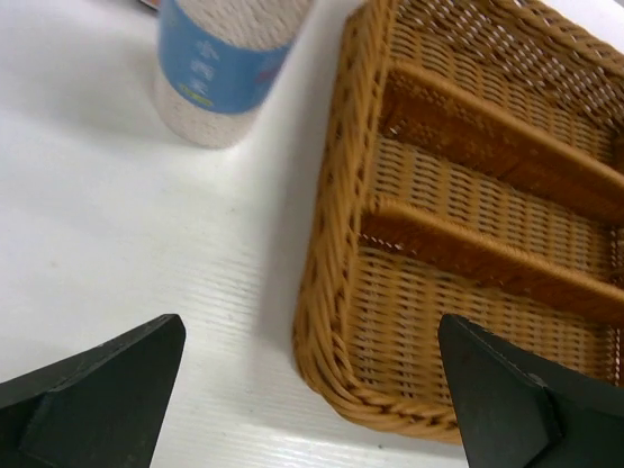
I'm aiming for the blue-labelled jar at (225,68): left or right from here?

left

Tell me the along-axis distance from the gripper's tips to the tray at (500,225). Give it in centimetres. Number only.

15.1

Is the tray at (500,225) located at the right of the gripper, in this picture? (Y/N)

Y.

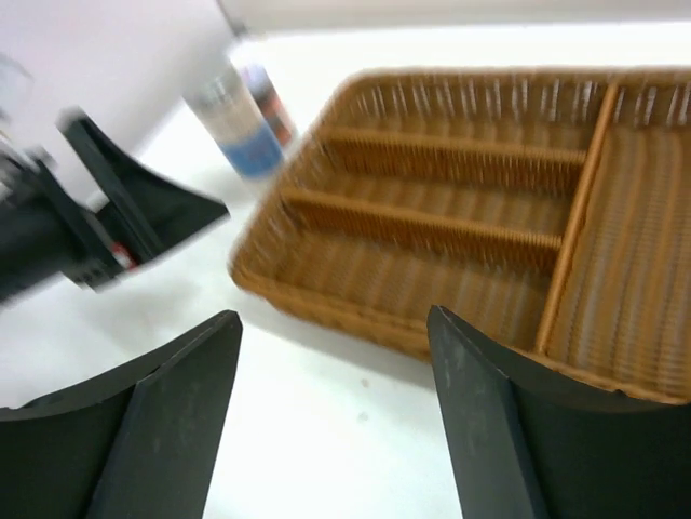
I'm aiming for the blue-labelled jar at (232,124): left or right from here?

left

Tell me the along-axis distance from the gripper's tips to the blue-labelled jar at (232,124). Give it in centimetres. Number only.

30.2

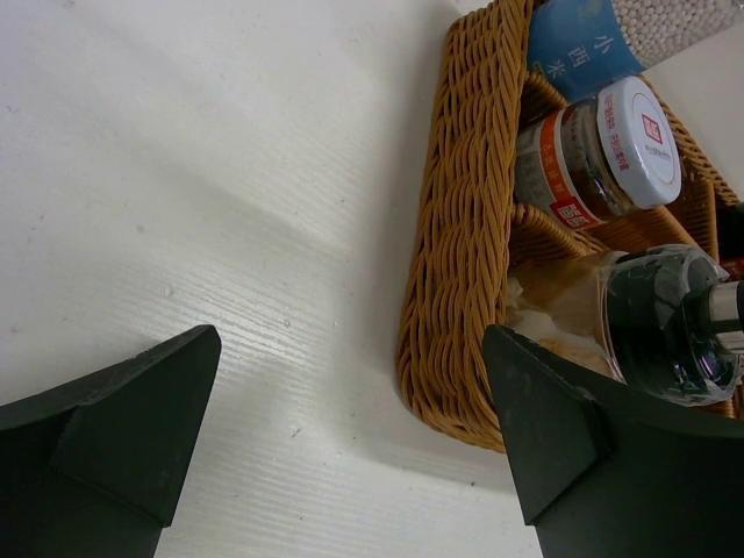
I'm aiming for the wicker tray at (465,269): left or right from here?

right

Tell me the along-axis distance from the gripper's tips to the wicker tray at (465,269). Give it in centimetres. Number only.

5.1

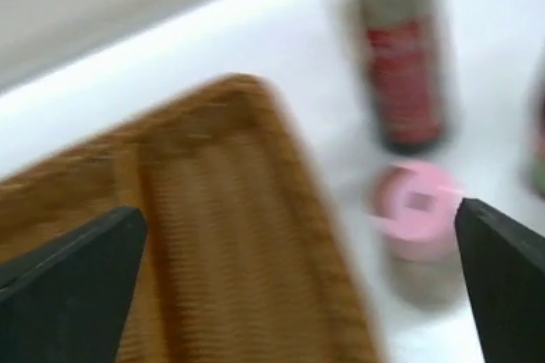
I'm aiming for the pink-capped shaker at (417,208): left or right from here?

right

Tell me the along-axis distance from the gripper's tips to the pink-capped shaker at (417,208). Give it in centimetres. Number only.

7.7

